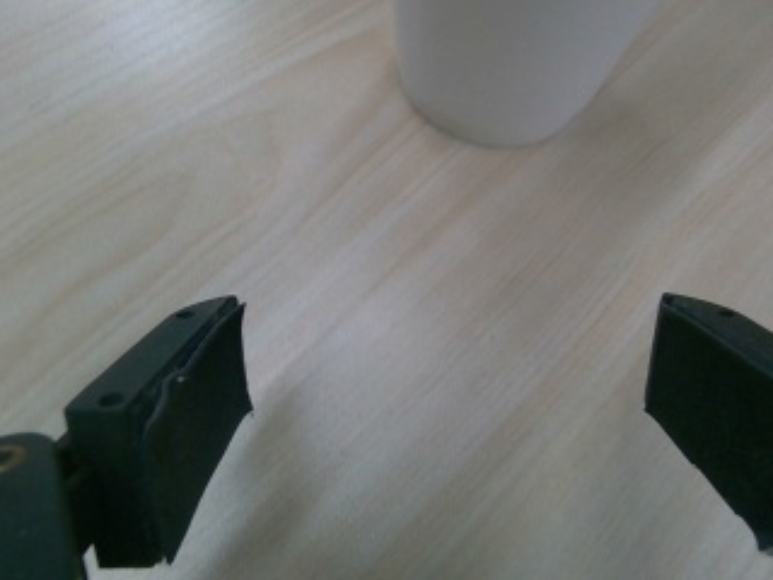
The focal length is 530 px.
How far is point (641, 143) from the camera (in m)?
0.161
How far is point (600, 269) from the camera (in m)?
0.143
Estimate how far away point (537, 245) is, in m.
0.145
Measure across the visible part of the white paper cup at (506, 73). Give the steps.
Real size ≈ 5.7 cm
Opposite edges: (402, 73), (609, 73)
Apparent size = 609 - 402 = 207 px
